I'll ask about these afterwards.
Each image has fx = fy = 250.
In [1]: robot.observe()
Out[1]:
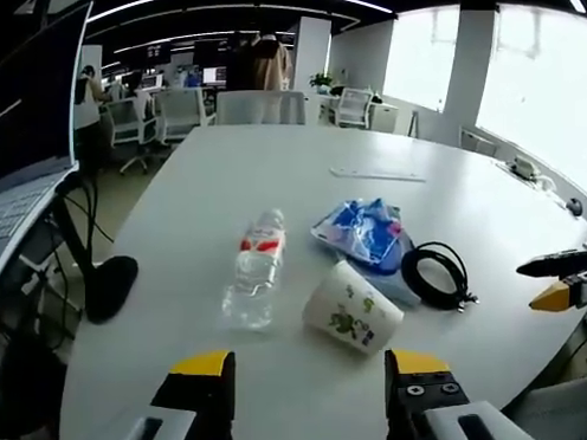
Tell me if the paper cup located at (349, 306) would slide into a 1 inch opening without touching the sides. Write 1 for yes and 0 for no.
0

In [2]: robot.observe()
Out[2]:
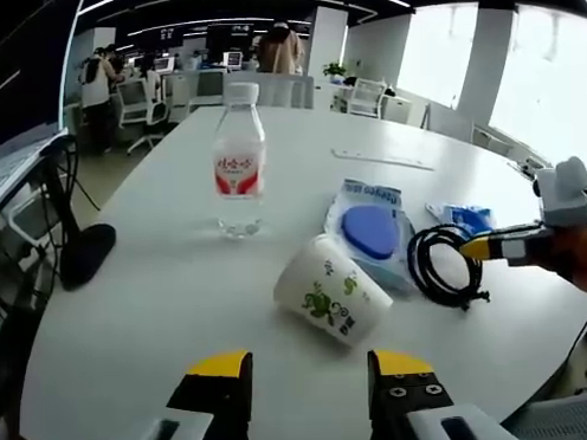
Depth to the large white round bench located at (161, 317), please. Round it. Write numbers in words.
Eight inches.

